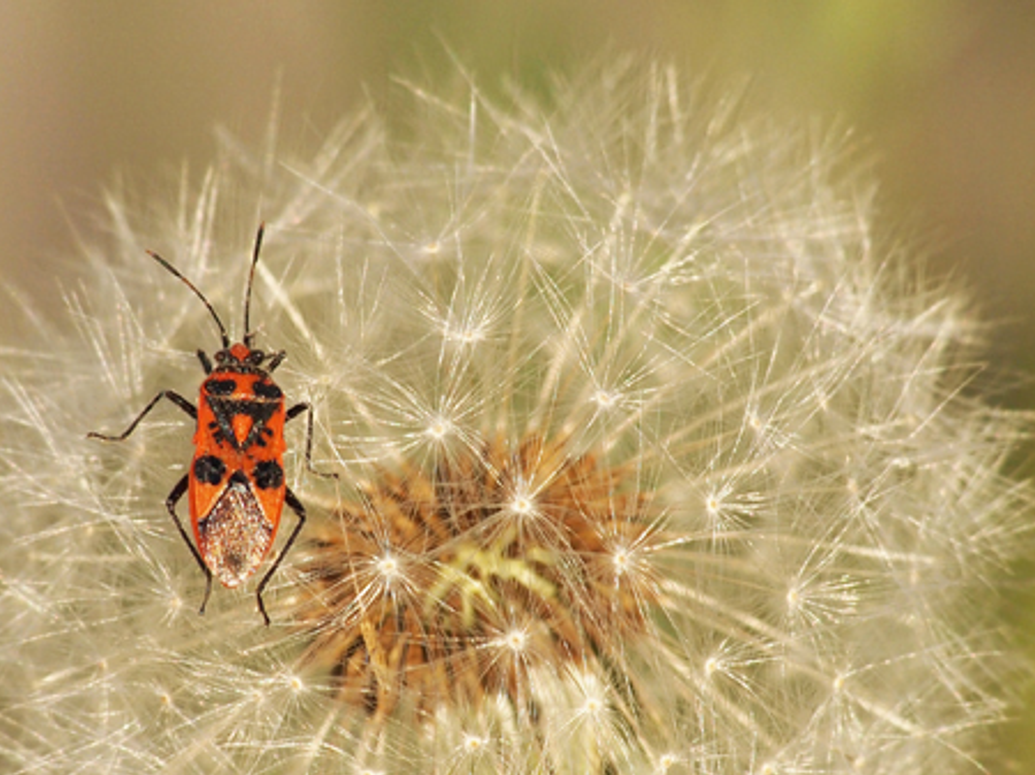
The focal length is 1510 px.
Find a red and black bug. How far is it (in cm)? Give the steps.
Position in the image: (233, 458)
Opposite edges: (256, 233), (265, 619)
Apparent size = √((265 - 256)² + (619 - 233)²) = 386 px
True size ≈ 1.4 cm
Distance = focal length · true size / apparent size = 1510 · 1.4 / 386 = 5.5 cm
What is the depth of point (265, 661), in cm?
5.8
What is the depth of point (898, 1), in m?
0.078
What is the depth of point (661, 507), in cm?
5.8
